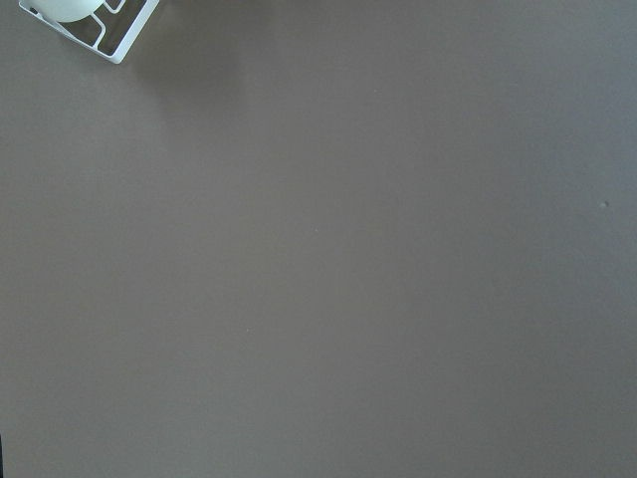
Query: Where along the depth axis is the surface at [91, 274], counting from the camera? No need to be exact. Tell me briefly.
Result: The z-distance from the camera to the surface at [91, 274] is 18in.
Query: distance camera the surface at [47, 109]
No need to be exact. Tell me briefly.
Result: From where the picture was taken, the surface at [47, 109] is about 18in away.
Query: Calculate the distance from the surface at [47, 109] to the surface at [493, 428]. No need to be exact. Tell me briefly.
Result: The 3D distance between the surface at [47, 109] and the surface at [493, 428] comes to 21in.
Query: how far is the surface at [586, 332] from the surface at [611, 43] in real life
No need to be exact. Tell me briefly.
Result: The distance separating the surface at [611, 43] and the surface at [586, 332] is roughly 10in.
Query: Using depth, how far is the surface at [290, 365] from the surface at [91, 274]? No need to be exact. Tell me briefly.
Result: The straight-line distance between the surface at [290, 365] and the surface at [91, 274] is 8in.
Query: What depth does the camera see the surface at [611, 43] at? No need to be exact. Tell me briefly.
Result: The surface at [611, 43] appears at a camera distance of 17in.
